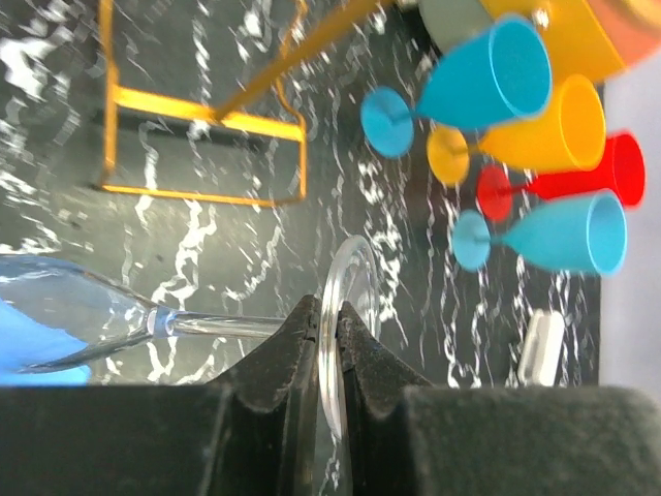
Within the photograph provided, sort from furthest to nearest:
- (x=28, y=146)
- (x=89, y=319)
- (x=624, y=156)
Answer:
(x=624, y=156)
(x=28, y=146)
(x=89, y=319)

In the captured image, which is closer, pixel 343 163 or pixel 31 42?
pixel 31 42

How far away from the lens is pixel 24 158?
0.31m

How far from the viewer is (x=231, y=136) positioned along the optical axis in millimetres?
392

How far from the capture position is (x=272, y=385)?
76 mm

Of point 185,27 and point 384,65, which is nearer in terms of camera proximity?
point 185,27

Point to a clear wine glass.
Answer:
[111, 311]

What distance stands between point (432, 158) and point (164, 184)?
314 mm

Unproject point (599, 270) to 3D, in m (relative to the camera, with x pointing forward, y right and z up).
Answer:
(0.426, 0.260, -0.022)

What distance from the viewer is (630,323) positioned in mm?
766

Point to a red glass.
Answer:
(586, 176)

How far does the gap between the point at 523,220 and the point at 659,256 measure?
43.4 centimetres

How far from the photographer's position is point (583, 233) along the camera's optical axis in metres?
0.42

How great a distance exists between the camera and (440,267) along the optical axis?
1.768 feet

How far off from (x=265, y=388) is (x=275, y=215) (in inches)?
13.63

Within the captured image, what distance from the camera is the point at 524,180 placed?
2.108ft

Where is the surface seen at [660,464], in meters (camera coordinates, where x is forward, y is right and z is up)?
(0.030, 0.023, -0.015)

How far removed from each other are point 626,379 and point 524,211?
0.39 metres

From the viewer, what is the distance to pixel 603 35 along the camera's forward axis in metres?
0.42
